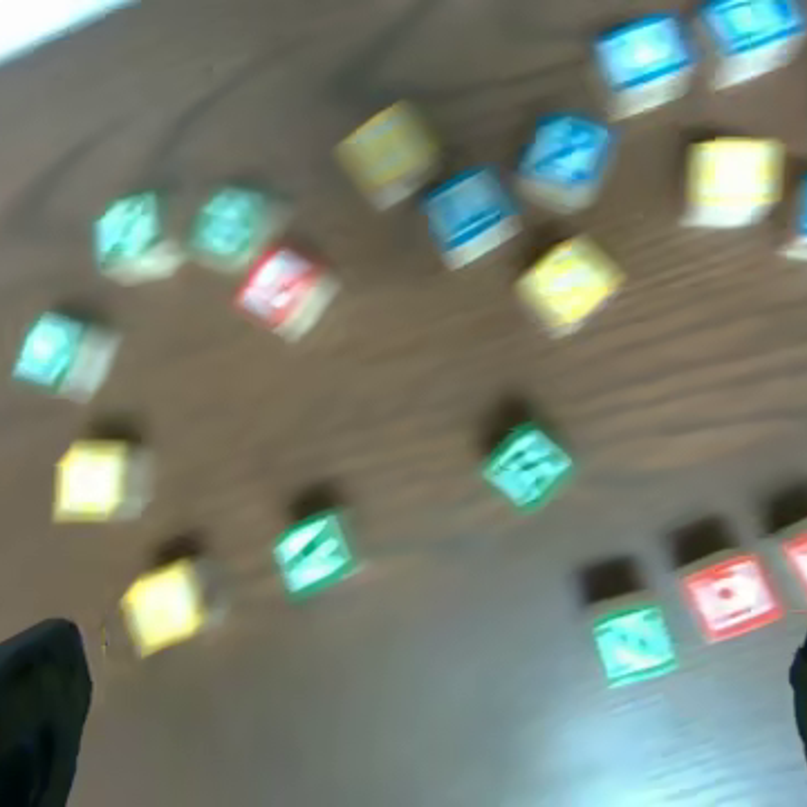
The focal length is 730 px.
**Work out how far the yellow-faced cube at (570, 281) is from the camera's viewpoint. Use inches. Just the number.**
13.0

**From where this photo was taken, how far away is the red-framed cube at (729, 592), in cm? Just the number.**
30.8

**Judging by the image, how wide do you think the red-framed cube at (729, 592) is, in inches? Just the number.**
1.3

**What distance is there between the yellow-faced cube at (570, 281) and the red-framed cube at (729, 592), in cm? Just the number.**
15.2

